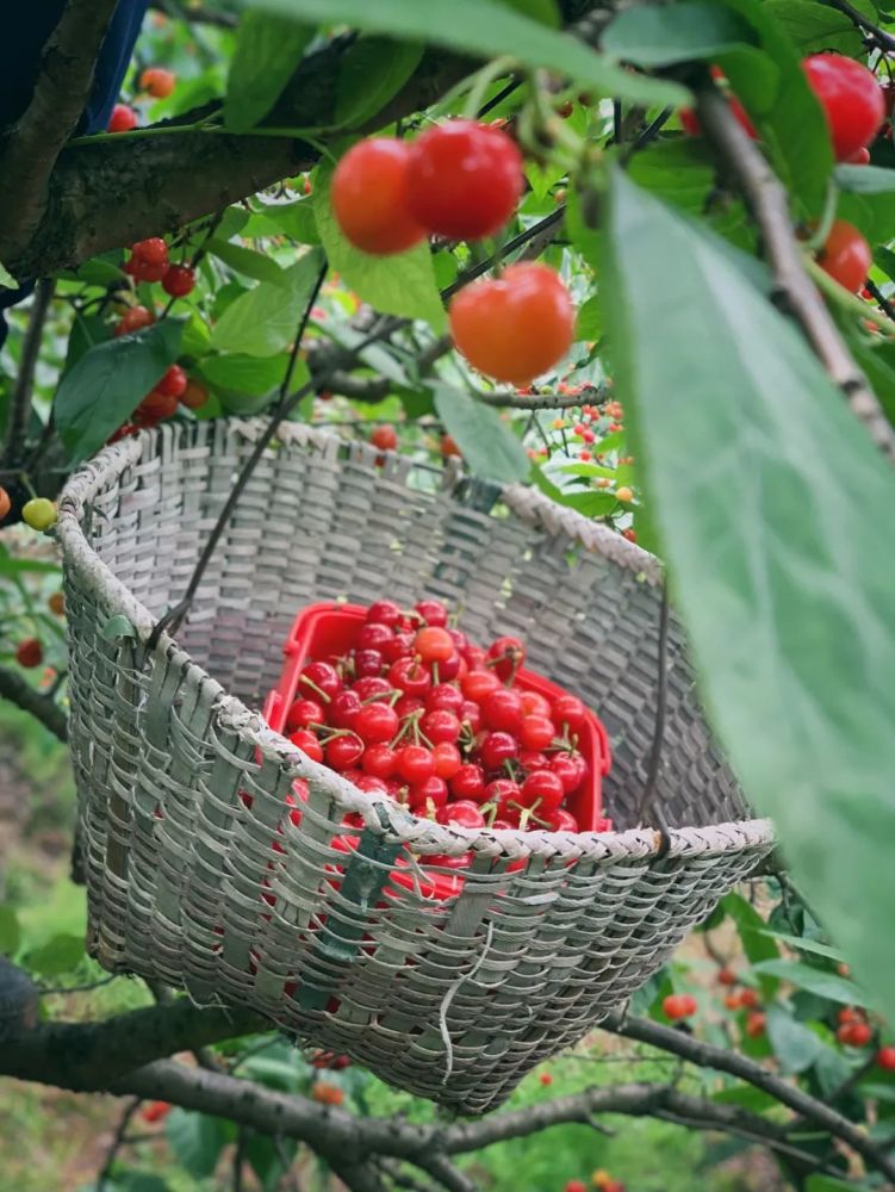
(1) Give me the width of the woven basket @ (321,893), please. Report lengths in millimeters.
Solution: 358mm
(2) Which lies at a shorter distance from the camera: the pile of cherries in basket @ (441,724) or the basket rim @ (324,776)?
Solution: the basket rim
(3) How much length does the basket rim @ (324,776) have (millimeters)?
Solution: 349mm
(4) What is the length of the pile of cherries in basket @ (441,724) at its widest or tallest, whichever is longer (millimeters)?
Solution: 205mm
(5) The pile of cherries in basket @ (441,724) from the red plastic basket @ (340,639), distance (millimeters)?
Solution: 122mm
